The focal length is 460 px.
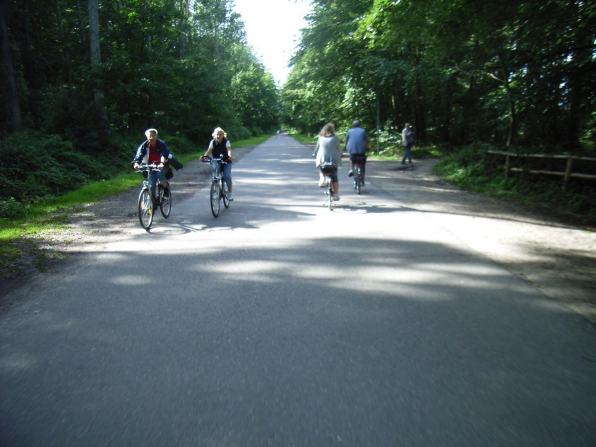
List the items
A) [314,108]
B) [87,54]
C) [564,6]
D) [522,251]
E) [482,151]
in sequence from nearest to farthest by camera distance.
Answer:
[522,251]
[564,6]
[482,151]
[87,54]
[314,108]

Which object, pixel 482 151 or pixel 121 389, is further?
pixel 482 151

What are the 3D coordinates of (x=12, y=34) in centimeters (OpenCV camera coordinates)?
(-1945, -1284, 3103)

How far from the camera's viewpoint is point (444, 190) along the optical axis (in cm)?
1372

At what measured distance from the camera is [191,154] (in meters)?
29.8

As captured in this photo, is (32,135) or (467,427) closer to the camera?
(467,427)

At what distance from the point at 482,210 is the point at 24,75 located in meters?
34.7

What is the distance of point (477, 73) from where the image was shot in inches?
727

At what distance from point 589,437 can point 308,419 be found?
62.5 inches

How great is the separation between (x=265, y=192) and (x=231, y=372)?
32.6ft

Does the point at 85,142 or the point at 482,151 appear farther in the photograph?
the point at 85,142

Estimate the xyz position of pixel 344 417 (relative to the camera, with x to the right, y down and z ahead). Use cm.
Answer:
(29, 118, 278)

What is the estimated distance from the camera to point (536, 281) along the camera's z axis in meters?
5.41

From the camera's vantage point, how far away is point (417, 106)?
27219 mm

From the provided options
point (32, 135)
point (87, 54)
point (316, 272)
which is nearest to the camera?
point (316, 272)

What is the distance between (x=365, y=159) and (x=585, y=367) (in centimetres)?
960

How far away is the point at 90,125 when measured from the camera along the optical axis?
62.7 feet

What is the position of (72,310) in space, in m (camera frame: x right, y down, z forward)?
(-2.29, 0.88, 4.62)

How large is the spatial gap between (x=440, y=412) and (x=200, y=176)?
53.0 ft

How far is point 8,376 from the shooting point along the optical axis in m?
3.34

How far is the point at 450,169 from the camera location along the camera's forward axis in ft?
55.9

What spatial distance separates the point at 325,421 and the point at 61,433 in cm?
154

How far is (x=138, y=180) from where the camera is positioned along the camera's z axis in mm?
16234
